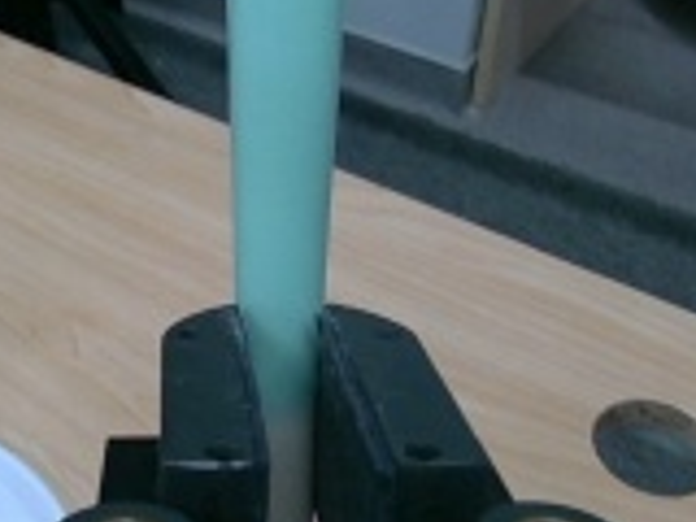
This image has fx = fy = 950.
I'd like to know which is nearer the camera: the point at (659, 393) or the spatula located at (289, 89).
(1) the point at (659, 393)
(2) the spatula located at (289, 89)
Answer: 2
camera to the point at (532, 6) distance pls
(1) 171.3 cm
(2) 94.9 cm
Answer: 1
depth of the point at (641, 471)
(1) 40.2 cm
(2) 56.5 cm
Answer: 1
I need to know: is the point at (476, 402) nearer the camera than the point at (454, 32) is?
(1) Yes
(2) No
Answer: 1
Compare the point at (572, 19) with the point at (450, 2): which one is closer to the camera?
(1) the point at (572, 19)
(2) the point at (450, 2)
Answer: 2
